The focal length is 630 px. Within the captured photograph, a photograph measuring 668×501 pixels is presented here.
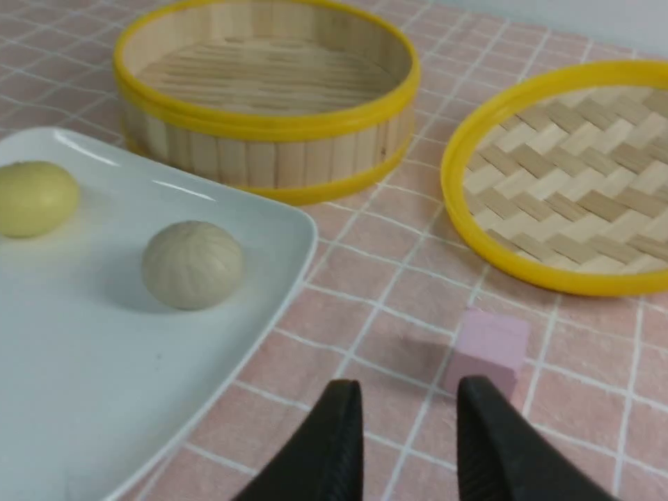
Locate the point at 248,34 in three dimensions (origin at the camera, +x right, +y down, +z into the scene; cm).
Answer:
(-7.5, -19.1, 57.2)

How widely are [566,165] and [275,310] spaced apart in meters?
0.252

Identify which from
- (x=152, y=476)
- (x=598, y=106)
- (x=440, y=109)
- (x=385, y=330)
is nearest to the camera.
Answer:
(x=152, y=476)

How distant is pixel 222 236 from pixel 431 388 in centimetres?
14.0

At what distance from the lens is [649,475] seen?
0.290 metres

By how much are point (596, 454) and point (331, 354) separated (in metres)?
0.143

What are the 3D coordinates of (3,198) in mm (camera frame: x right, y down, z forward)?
(-185, -29, 372)

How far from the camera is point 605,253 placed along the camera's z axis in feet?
1.248

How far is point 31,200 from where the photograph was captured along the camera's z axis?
1.234 ft

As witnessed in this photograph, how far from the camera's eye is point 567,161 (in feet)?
1.505

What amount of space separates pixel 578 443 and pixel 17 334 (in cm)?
29.2

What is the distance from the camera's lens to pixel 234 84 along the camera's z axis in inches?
20.46

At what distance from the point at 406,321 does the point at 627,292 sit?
0.128 m

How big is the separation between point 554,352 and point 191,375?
19.7cm

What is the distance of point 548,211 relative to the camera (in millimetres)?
430

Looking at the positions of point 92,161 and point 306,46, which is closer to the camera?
point 92,161

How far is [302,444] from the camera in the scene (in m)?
0.091

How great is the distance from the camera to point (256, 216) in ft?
1.331

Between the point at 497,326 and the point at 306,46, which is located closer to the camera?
the point at 497,326

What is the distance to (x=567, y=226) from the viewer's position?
0.412 meters

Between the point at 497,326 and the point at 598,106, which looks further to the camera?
the point at 598,106

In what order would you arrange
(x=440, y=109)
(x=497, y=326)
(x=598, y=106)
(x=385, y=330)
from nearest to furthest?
1. (x=497, y=326)
2. (x=385, y=330)
3. (x=598, y=106)
4. (x=440, y=109)

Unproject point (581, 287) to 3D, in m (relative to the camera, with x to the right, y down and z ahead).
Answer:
(0.144, 0.022, 0.358)
